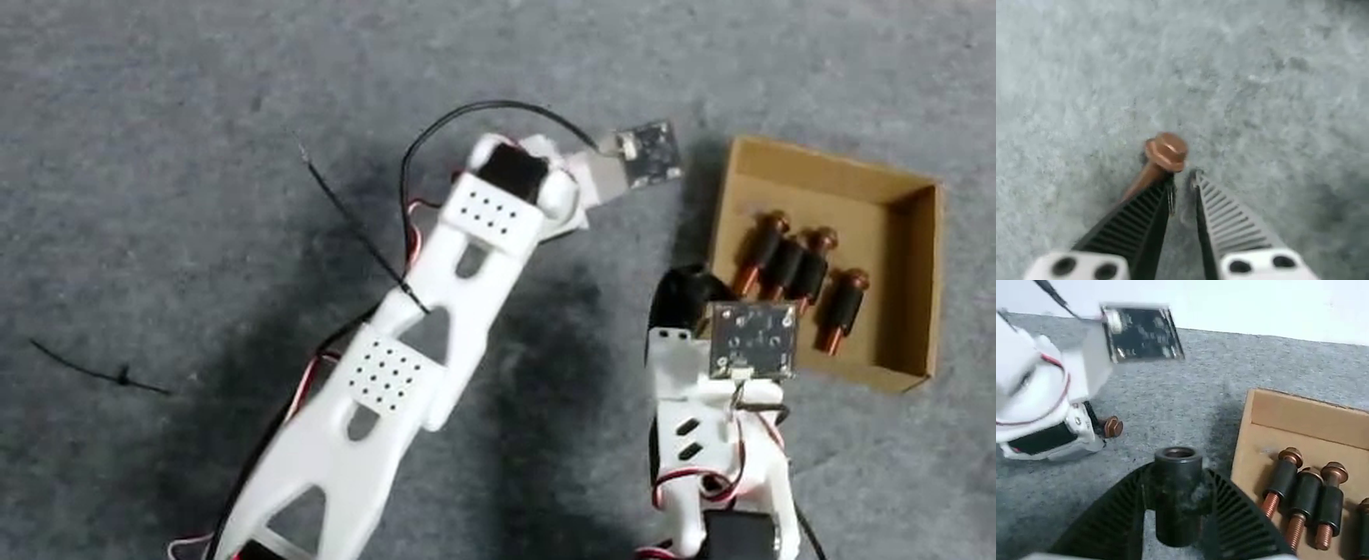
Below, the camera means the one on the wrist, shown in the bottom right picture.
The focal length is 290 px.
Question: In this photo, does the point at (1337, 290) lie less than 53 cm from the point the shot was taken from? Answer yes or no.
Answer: yes

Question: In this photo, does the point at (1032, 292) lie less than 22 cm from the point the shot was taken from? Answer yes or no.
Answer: no

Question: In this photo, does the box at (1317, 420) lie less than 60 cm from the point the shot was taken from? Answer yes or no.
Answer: yes

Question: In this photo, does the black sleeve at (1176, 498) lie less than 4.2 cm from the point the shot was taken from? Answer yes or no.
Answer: no

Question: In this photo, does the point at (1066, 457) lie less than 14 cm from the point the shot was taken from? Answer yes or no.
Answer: no

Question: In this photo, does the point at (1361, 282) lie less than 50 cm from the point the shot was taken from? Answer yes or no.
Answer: yes

